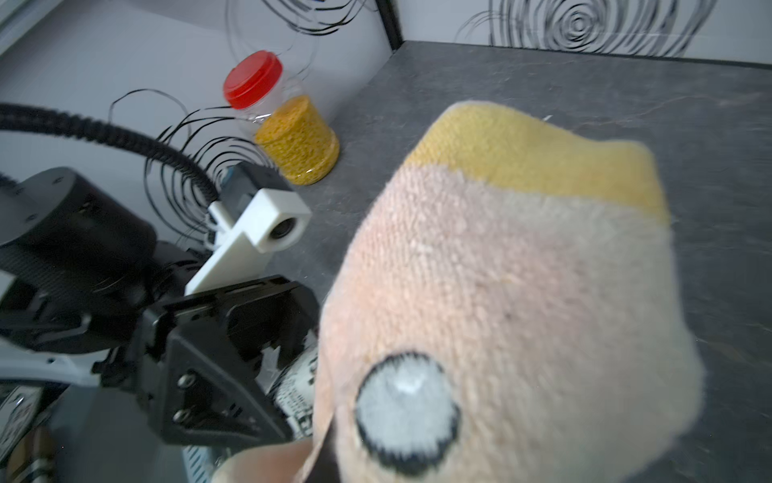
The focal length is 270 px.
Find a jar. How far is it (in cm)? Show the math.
Pixel: (288, 128)
Edge pixels: (253, 138), (310, 100)
Size in the image = sqrt((310 - 253)^2 + (138 - 100)^2) = 69 px
Physical size: about 12.2 cm
Depth = focal length * physical size / size in the image = 270 * 12.2 / 69 = 47.7 cm
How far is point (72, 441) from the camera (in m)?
0.498
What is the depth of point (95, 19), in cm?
40.7
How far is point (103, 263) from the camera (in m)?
0.176
